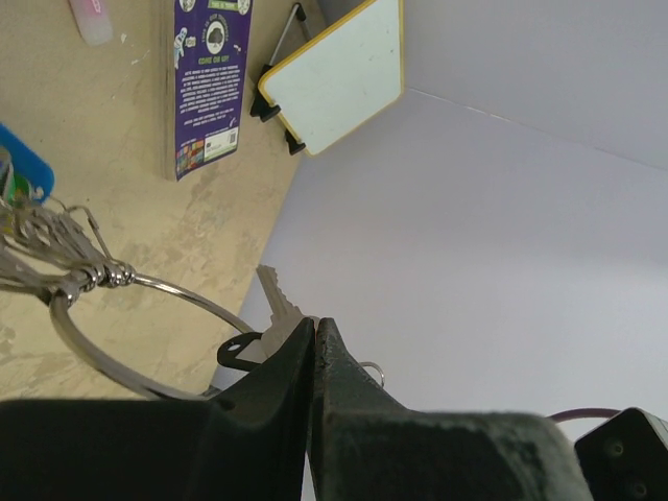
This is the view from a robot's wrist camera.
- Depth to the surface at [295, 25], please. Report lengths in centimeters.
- 57.0 centimeters
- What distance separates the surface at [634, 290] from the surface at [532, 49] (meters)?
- 0.464 meters
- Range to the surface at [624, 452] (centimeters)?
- 18.3 centimeters
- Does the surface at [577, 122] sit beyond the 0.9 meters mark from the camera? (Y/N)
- N
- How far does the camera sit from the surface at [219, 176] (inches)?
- 21.6 inches
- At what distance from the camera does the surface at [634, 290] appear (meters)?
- 0.716 meters
